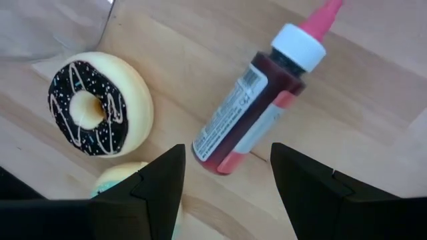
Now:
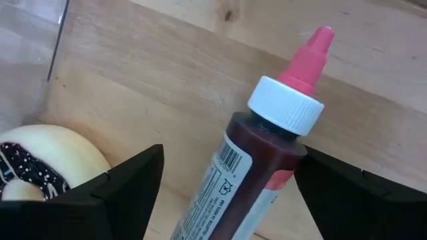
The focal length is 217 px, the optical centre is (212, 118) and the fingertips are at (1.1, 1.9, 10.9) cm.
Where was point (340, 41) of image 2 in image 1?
[348, 8]
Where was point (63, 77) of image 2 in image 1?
[119, 17]
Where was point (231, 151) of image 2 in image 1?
[253, 75]
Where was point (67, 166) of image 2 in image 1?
[122, 82]
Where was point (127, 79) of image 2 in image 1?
[172, 22]
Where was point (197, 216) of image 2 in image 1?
[218, 121]
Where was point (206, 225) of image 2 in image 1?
[224, 127]
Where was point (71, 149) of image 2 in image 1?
[125, 71]
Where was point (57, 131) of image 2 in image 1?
[114, 57]
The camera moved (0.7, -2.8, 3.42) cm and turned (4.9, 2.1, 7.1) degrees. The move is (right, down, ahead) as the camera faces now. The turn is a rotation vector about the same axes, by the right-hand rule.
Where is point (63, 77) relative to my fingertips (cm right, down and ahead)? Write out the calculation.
In image 1: (119, 17)
Lens distortion: small
Without the rotation = (119, 17) rotated by (-4.9, -2.1, -7.1) degrees = (102, 50)
Parallax in x = 102 - 63 = 39 px
Pixels from centre = 102 - 212 = -110 px
Depth = (focal length * move right - pixels from centre * move ahead) / parallax = (217 * 0.7 - (-110) * 3.42) / 39 = (151.9 - (-376.2)) / 39 = 528.1 / 39 = 13.5 cm
Right of the camera = (x - centre x) * depth / focal length = (63 - 212) * 13.5 / 217 = -9.3 cm
Down from the camera = (y - centre y) * depth / focal length = (77 - 118) * 13.5 / 217 = -2.6 cm
Offset = (right, down, depth) - fingertips = (-9.3, -2.6, 13.5) - (1.1, 1.9, 10.9) = (-10.4, -4.5, 2.6) cm
Would the fingertips close on that exact spot? no
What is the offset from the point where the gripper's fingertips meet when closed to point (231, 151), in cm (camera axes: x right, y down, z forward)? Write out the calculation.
In image 1: (253, 75)
Lens distortion: small
Without the rotation = (253, 75) rotated by (-4.9, -2.1, -7.1) degrees = (240, 90)
Parallax in y = 90 - 151 = -61 px
Pixels from centre = 90 - 118 = -28 px
Depth = (focal length * move down - pixels from centre * move ahead) / parallax = (217 * (-2.8) - (-28) * 3.42) / (-61) = (-607.6 - (-95.76)) / (-61) = -511.84 / (-61) = 8.4 cm
Right of the camera = (x - centre x) * depth / focal length = (231 - 212) * 8.4 / 217 = 0.7 cm
Down from the camera = (y - centre y) * depth / focal length = (151 - 118) * 8.4 / 217 = 1.3 cm
Offset = (right, down, depth) - fingertips = (0.7, 1.3, 8.4) - (1.1, 1.9, 10.9) = (-0.4, -0.6, -2.5) cm
Would the fingertips close on that exact spot? maybe
